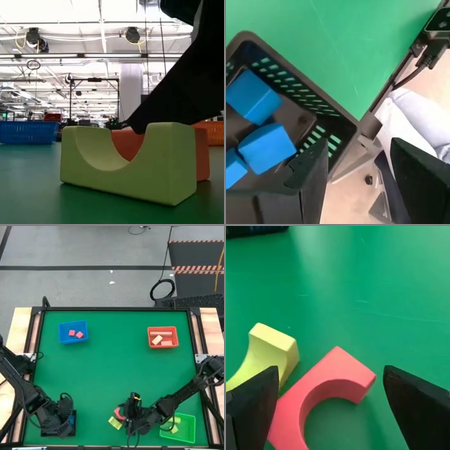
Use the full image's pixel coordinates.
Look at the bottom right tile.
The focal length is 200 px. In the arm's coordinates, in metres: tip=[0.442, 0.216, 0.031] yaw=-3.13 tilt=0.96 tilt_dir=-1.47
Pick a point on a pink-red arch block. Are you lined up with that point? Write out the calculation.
Pink-red arch block: pixel (319, 394)
Spot straight below the gripper: (330, 372)
Error right in the picture ≈ -0.007 m
Error up in the picture ≈ -0.009 m
Picture right, in the arm's axes = (cos(yaw), sin(yaw)) = (cos(-3.13), sin(-3.13)) = (-1.000, -0.012)
Picture up, in the arm's axes = (-sin(yaw), cos(yaw)) = (0.012, -1.000)
Move = error right × picture right + error up × picture up = -0.007 × (-1.000, -0.012) + (-0.009) × (0.012, -1.000) = (0.007, 0.009) m
Target = tip + move = (0.442, 0.216) + (0.007, 0.009) = (0.449, 0.225) m
Length of the move = √(0.007² + 0.009²) = 0.011 m
Lined up (within 0.02 m)? 0.011 < 0.02, so yes
